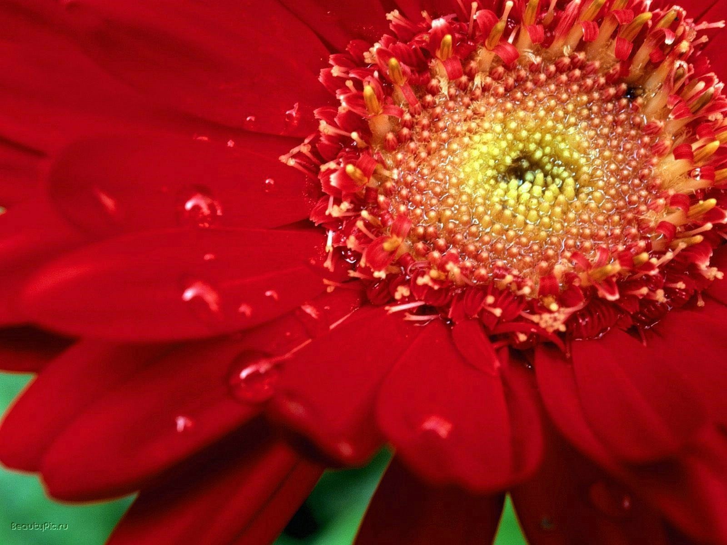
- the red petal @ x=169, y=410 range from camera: 8 centimetres.
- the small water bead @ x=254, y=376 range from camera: 8 centimetres.
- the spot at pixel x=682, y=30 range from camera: 11 centimetres.
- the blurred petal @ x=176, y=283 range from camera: 8 centimetres.
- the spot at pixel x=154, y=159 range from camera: 9 centimetres.
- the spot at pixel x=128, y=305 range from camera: 8 centimetres.
